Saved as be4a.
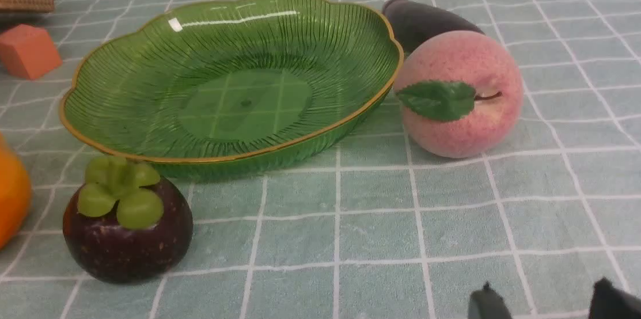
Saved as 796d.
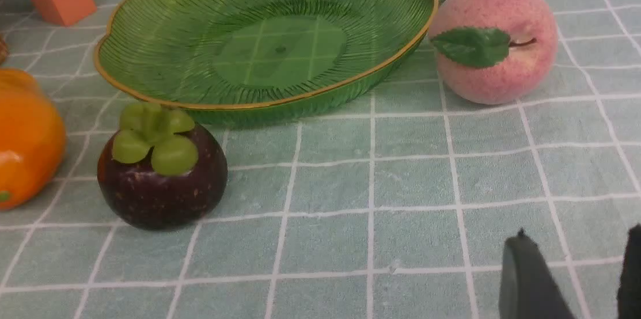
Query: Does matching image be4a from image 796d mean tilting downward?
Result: no
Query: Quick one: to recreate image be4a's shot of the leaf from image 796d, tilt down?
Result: no
